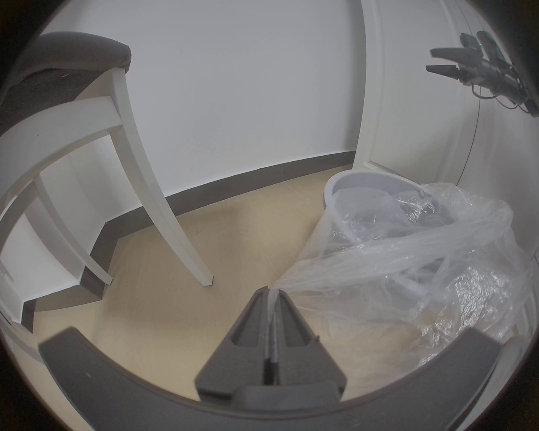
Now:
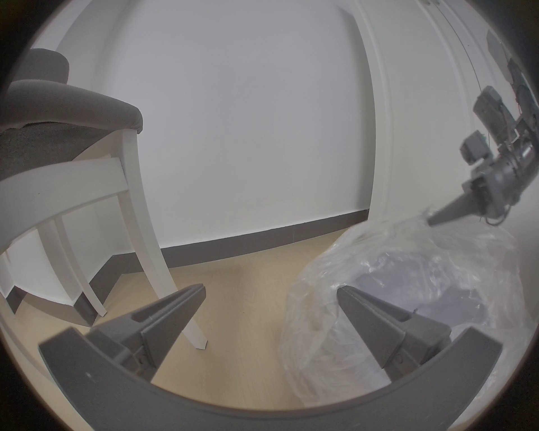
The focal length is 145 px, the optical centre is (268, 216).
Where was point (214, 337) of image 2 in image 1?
[219, 271]
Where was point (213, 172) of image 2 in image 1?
[197, 114]
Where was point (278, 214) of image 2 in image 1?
[266, 153]
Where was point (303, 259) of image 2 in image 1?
[292, 196]
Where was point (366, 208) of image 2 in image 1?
[353, 149]
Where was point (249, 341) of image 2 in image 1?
[251, 270]
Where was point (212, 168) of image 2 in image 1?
[195, 110]
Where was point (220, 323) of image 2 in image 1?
[222, 258]
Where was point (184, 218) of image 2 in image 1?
[172, 167]
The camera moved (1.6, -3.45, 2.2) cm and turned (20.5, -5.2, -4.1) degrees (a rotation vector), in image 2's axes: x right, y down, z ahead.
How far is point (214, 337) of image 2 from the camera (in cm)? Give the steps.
In image 1: (219, 271)
Lens distortion: too large to triangulate
Depth ≈ 26.5 cm
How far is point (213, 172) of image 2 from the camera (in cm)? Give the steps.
In image 1: (197, 114)
Lens distortion: too large to triangulate
Depth ≈ 47.1 cm
